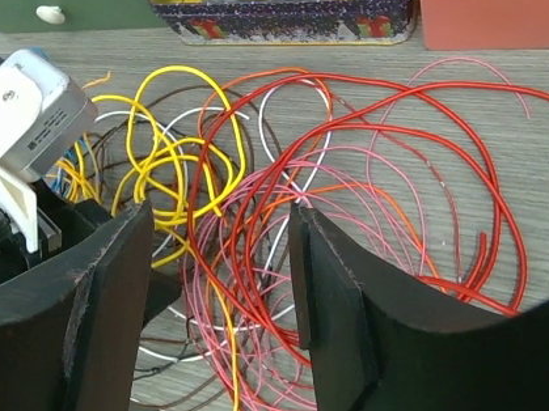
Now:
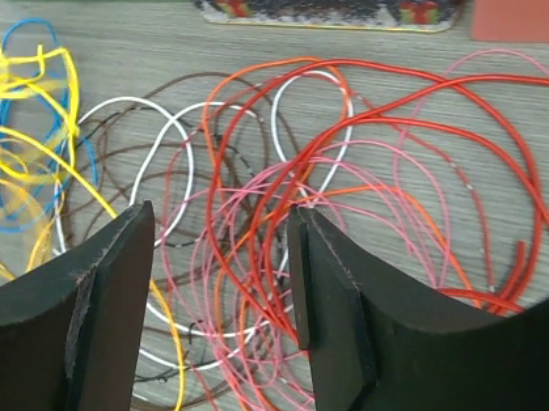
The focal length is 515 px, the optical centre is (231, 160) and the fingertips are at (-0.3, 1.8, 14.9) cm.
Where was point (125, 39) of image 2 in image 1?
[111, 64]
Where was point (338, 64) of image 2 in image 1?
[307, 78]
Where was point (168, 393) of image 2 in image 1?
[157, 394]
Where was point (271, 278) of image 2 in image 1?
[253, 278]
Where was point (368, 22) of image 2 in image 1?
[331, 38]
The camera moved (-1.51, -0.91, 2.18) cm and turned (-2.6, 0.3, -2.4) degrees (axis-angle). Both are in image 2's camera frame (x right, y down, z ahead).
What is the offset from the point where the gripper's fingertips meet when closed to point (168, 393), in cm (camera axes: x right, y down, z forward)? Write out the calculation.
In image 1: (157, 394)
Lens distortion: small
Without the rotation = (157, 394) rotated by (2.6, -0.3, 2.4) degrees = (147, 363)
Disparity in y = 363 - 393 = -30 px
Pixels from centre = 363 - 160 = 203 px
Depth = (focal length * move down - pixels from centre * move ahead) / disparity = (515 * (-0.91) - 203 * 2.18) / (-30) = (-468.65 - 442.54) / (-30) = -911.19 / (-30) = 30.4 cm
Right of the camera = (x - centre x) * depth / focal length = (168 - 231) * 30.4 / 515 = -3.7 cm
Down from the camera = (y - centre y) * depth / focal length = (393 - 160) * 30.4 / 515 = 13.8 cm
Offset = (right, down, depth) - fingertips = (-3.7, 13.8, 30.4) - (-0.3, 1.8, 14.9) = (-3.4, 12.0, 15.5) cm
Between the fingers? no
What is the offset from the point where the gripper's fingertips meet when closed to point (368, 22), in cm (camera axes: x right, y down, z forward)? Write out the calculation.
In image 1: (331, 38)
Lens distortion: small
Without the rotation = (331, 38) rotated by (2.6, -0.3, 2.4) degrees = (335, 17)
Disparity in x = 335 - 368 = -33 px
Pixels from centre = 335 - 231 = 104 px
Depth = (focal length * move right - pixels from centre * move ahead) / disparity = (515 * (-1.51) - 104 * 2.18) / (-33) = (-777.65 - 226.72) / (-33) = -1004.37 / (-33) = 30.4 cm
Right of the camera = (x - centre x) * depth / focal length = (368 - 231) * 30.4 / 515 = 8.1 cm
Down from the camera = (y - centre y) * depth / focal length = (22 - 160) * 30.4 / 515 = -8.1 cm
Offset = (right, down, depth) - fingertips = (8.1, -8.1, 30.4) - (-0.3, 1.8, 14.9) = (8.4, -9.9, 15.5) cm
Between the fingers? no
